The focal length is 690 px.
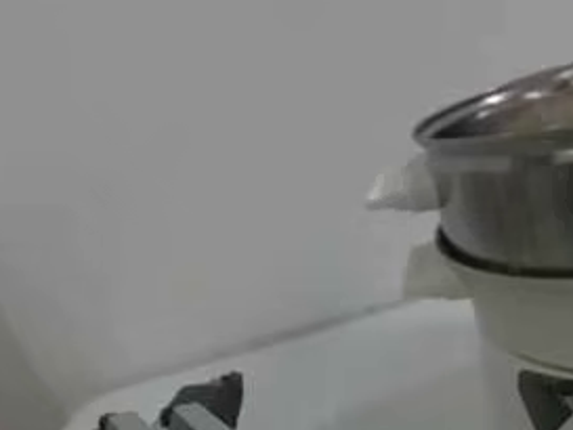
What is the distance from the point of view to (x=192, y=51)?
723 mm

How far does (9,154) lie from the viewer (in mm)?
762

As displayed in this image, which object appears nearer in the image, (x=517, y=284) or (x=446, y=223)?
(x=517, y=284)

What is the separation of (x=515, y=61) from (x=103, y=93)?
43.0 centimetres

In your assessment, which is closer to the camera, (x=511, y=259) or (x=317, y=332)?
(x=511, y=259)

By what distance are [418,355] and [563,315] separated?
30.5 centimetres

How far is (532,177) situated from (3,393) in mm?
707

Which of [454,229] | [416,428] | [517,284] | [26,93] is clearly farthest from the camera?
[26,93]

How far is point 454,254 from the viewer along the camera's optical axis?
39.5 cm

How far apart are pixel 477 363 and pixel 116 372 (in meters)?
0.427

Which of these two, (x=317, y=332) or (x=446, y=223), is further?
(x=317, y=332)

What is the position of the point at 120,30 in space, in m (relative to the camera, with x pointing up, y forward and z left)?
(0.189, 0.725, 0.168)

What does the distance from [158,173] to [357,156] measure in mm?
214

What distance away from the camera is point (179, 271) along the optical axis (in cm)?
77.5

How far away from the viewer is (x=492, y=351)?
40.5 cm

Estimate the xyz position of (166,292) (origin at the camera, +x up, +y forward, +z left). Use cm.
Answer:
(-8.6, 78.0, 13.1)

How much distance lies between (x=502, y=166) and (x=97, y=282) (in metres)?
0.562

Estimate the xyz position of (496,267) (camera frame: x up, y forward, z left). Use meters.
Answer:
(-0.028, 0.354, -0.111)

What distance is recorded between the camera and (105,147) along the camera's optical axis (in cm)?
75.2

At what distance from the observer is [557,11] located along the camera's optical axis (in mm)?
687

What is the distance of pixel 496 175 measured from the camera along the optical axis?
33.3cm

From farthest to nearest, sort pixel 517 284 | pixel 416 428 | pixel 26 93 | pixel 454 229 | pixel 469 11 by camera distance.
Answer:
pixel 26 93, pixel 469 11, pixel 416 428, pixel 454 229, pixel 517 284

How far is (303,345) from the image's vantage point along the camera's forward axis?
0.730 m
